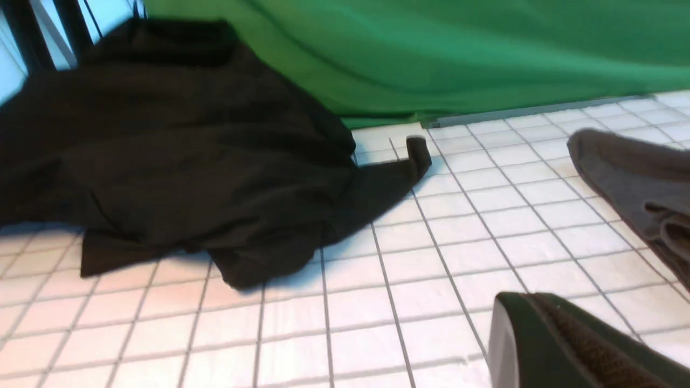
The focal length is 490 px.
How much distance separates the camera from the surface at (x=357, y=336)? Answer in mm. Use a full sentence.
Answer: The depth of the surface at (x=357, y=336) is 327 mm.
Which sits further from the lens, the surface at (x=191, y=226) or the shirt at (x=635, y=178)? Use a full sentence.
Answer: Looking at the shirt at (x=635, y=178) and the surface at (x=191, y=226), the one further back is the shirt at (x=635, y=178).
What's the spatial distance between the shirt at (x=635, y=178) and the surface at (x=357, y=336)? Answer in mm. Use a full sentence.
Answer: Taking depth into account, the shirt at (x=635, y=178) and the surface at (x=357, y=336) are 300 mm apart.
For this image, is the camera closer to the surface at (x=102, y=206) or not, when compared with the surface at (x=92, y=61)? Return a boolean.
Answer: True
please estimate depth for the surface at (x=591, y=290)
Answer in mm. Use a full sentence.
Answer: The range from the camera to the surface at (x=591, y=290) is 341 mm.
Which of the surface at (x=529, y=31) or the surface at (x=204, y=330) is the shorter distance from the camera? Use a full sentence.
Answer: Between the surface at (x=529, y=31) and the surface at (x=204, y=330), the lens is nearest to the surface at (x=204, y=330).
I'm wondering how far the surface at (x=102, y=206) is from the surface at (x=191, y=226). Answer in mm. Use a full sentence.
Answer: Measured point to point, the surface at (x=191, y=226) and the surface at (x=102, y=206) are 77 mm apart.
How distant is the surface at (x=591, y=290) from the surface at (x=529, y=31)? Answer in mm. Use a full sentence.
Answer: Between the surface at (x=529, y=31) and the surface at (x=591, y=290), the distance is 382 mm.
